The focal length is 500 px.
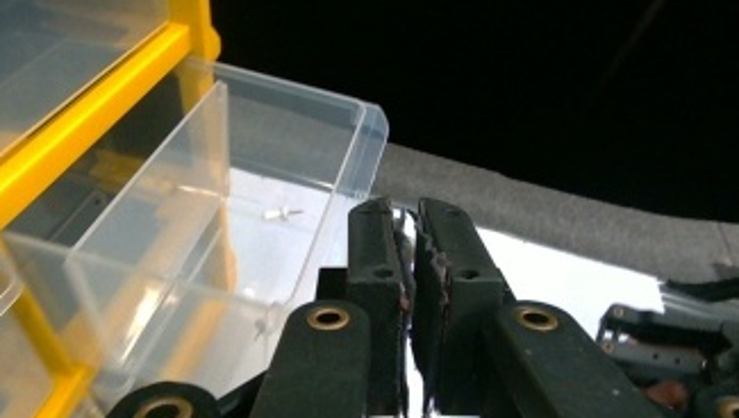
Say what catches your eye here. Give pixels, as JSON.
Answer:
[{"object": "open drawer", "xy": [251, 214]}]

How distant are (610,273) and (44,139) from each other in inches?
17.52

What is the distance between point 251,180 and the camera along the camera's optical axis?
0.271 meters

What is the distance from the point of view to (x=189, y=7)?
212 millimetres

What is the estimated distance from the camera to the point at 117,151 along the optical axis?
0.874 feet

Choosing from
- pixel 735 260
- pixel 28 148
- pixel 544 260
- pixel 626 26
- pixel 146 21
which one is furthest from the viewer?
pixel 735 260

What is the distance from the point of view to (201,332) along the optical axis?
0.519 ft

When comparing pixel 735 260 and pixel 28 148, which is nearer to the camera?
pixel 28 148

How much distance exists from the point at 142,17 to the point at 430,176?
1240mm

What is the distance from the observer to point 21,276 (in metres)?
0.150

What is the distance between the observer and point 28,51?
0.476 ft

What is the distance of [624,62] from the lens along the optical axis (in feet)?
3.512

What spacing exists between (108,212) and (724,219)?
1.582 metres

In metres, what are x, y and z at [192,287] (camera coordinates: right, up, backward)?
(-0.051, -0.023, -0.141)

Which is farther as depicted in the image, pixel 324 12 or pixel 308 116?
pixel 324 12

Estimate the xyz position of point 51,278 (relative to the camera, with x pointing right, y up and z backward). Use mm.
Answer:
(-99, -22, -150)

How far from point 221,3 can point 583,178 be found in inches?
39.20

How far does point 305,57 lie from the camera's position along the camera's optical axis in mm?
1189
